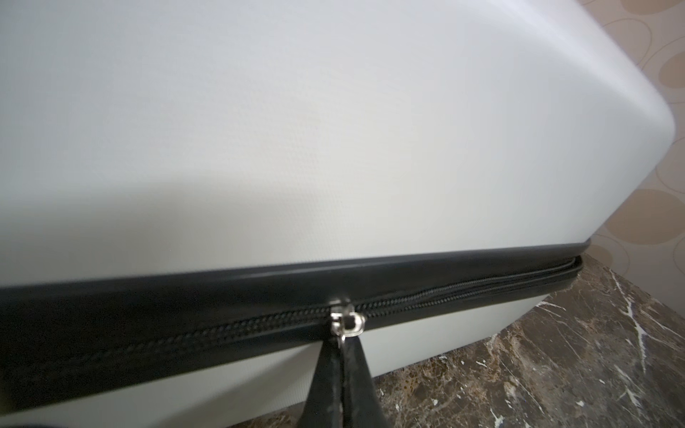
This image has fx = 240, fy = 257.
Which one is closer to the lens, the point at (461, 197) or the point at (611, 207), in this image?
the point at (461, 197)
Who's closer to the camera, the point at (600, 150) or the point at (487, 137)?
the point at (487, 137)
The point at (461, 197) and the point at (487, 137): distance, in mm?
approximately 19 millimeters
